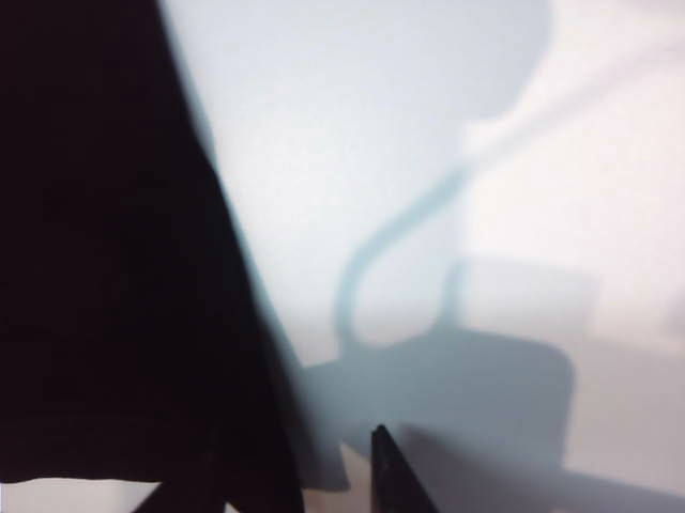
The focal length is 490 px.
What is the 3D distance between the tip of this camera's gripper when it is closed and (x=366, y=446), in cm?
2.9

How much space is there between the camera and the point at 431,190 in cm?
9.6

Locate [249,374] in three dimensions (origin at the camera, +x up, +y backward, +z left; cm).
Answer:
(-2.9, -11.8, 2.4)

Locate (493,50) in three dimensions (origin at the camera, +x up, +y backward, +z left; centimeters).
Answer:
(3.6, -8.6, -2.5)

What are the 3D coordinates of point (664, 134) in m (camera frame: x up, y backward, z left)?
(0.020, -0.081, -0.052)

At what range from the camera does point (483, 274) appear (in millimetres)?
97

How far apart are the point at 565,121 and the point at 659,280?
3.3cm

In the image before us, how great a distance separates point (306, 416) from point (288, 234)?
0.047 m

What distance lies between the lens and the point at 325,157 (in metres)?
0.101

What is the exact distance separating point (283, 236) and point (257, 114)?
2.7 centimetres

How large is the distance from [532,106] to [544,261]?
2.9 centimetres

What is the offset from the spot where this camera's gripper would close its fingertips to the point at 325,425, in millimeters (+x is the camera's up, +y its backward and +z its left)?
(-5, -26, -3)

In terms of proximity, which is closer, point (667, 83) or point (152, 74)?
point (667, 83)

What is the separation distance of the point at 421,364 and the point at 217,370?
1.98 inches

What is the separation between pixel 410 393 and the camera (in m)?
0.111

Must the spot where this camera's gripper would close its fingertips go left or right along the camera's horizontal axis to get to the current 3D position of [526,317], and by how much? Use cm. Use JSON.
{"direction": "right", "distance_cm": 4.4}

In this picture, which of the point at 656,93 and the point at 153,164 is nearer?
the point at 656,93

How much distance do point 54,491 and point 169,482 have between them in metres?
0.123

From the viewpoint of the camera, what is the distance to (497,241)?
9.4 centimetres

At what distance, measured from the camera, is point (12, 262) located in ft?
0.431

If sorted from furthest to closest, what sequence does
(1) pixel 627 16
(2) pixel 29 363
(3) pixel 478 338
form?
(2) pixel 29 363 > (3) pixel 478 338 > (1) pixel 627 16

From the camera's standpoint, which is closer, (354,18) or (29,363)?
(354,18)

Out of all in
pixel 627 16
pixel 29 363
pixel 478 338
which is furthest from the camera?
pixel 29 363

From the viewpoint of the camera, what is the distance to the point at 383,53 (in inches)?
3.60

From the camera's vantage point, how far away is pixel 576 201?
0.088 meters

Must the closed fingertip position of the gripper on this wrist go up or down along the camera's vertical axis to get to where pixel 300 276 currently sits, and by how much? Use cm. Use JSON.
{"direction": "up", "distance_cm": 3.2}

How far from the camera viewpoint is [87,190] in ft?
0.391
